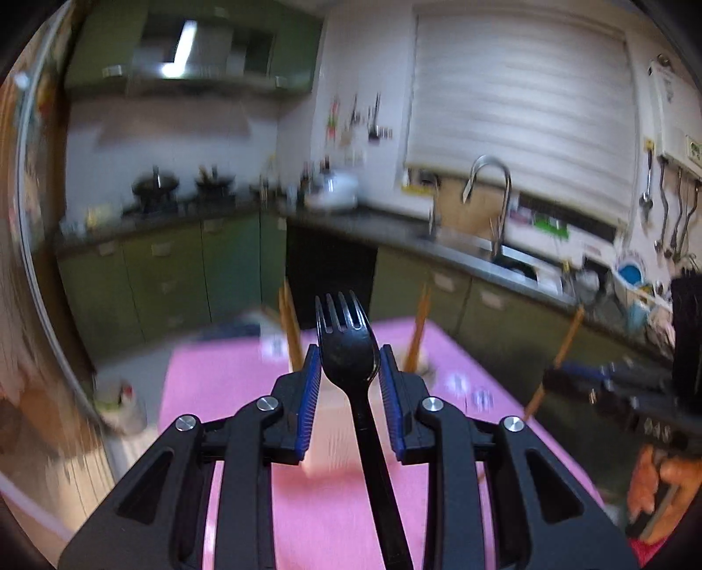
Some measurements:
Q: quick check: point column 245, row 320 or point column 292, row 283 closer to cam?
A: point column 292, row 283
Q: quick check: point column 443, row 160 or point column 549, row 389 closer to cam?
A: point column 549, row 389
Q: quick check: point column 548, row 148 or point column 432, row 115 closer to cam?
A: point column 548, row 148
